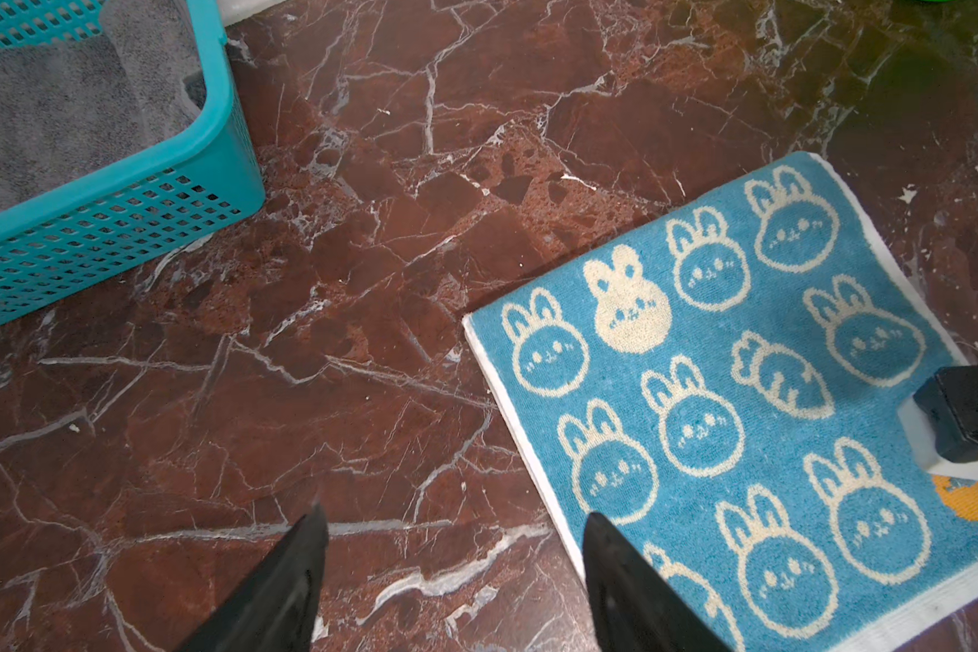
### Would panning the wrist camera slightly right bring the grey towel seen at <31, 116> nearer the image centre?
no

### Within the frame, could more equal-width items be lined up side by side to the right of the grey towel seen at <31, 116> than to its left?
yes

